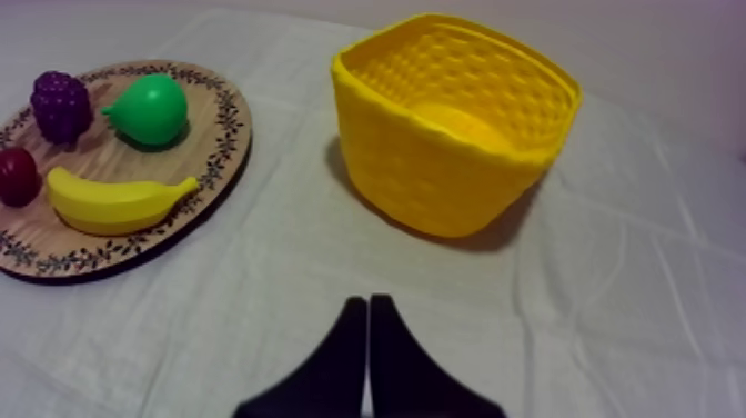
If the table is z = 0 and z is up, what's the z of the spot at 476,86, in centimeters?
3.9
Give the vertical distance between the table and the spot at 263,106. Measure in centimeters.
0.0
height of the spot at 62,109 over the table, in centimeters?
3.6
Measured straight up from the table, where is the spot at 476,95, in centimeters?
3.0
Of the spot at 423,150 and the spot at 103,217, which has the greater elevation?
spot at 423,150
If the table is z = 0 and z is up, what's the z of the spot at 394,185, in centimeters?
4.2
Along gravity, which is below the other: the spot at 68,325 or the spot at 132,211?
spot at 68,325
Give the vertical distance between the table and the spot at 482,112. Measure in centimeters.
1.6
